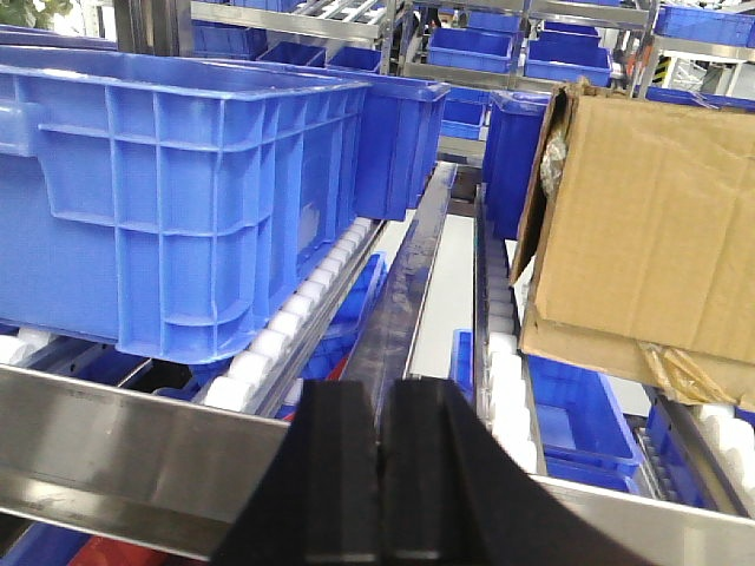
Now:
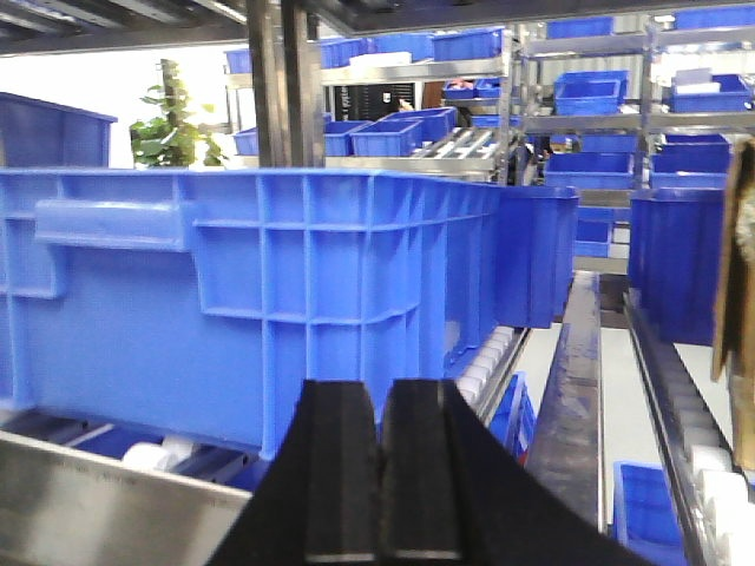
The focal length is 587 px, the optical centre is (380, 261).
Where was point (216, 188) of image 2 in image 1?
[62, 92]
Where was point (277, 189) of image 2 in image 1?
[127, 101]
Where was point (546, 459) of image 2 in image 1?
[368, 349]
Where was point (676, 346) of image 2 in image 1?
[506, 242]
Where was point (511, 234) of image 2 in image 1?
[375, 131]
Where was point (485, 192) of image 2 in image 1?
[348, 95]
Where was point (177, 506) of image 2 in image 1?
[36, 395]
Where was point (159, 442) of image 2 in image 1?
[14, 334]
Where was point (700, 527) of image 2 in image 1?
[482, 398]
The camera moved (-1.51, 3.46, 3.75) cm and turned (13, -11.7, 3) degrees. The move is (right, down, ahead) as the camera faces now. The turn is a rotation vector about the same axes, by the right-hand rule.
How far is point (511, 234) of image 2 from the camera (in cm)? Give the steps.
Match in image 1: (375, 131)
Lens distortion: small
Without the rotation = (375, 131) rotated by (-13, 11.7, -3) degrees = (492, 263)
Parallax in y = 263 − 234 = 29 px
Pixels from centre = 263 − 261 = 2 px
Depth = (focal length × move down − pixels from centre × move ahead) / parallax = (587 × 3.46 − 2 × 3.75) / 29 = (2031.02 − 7.5) / 29 = 2023.52 / 29 = 69.8 cm
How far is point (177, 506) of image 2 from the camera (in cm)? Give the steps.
Match in image 1: (36, 395)
Lens distortion: small
Without the rotation = (36, 395) rotated by (-13, 11.7, -3) degrees = (172, 541)
Parallax in y = 541 − 506 = 35 px
Pixels from centre = 541 − 261 = 280 px
Depth = (focal length × move down − pixels from centre × move ahead) / parallax = (587 × 3.46 − 280 × 3.75) / 35 = (2031.02 − 1050) / 35 = 981.02 / 35 = 28.0 cm
